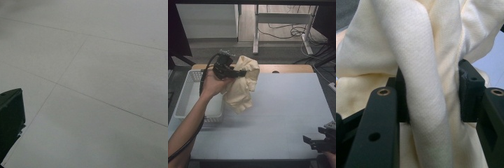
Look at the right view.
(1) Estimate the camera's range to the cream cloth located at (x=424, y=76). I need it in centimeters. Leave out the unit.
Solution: 7.5
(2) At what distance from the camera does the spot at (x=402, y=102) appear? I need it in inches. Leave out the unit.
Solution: 3.3
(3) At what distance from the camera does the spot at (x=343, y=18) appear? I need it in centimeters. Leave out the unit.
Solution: 133.5
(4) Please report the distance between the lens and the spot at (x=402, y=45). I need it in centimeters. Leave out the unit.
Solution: 7.5
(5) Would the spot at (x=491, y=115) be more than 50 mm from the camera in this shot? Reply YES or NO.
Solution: YES.
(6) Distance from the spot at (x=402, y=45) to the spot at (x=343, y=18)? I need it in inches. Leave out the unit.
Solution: 60.2
